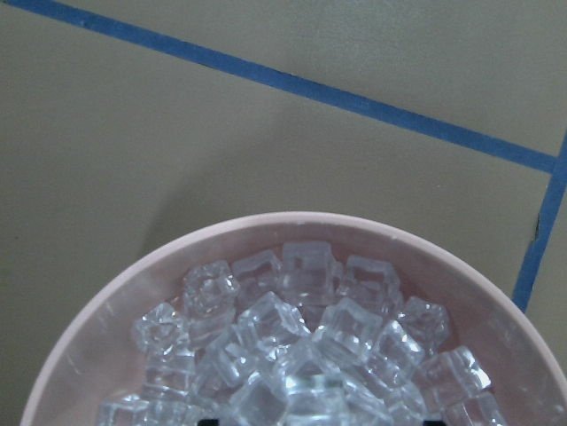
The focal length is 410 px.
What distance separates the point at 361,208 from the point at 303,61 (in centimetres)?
9.0

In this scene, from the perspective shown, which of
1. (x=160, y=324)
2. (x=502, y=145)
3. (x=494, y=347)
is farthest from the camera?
(x=502, y=145)

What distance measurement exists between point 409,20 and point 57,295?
259 mm

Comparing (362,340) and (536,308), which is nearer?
(362,340)

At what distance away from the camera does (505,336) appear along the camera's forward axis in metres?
0.15

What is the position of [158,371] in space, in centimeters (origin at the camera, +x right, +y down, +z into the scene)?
(-5.9, 7.4, 18.9)

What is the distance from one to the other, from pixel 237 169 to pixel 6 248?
0.473 feet

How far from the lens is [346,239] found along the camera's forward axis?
168 millimetres

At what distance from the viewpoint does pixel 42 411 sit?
5.69 inches

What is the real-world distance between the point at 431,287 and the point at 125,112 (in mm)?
191

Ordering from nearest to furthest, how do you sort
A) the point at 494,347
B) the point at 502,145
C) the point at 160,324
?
the point at 494,347 → the point at 160,324 → the point at 502,145

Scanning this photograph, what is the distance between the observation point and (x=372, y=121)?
9.26 inches

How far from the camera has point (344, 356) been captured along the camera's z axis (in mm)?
180

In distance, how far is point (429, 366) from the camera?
0.18 m

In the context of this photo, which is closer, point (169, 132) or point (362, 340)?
point (362, 340)

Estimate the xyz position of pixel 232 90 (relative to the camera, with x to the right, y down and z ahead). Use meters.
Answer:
(-0.030, -0.070, 0.237)

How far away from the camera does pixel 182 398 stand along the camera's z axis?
189mm

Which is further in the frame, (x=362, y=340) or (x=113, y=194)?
(x=113, y=194)

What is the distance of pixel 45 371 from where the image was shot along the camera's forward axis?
0.461 ft

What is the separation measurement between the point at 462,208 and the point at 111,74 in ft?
0.71

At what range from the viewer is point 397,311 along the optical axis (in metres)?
0.19

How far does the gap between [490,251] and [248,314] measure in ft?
0.47

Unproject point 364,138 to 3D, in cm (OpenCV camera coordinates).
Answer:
(4.6, -4.2, 23.5)
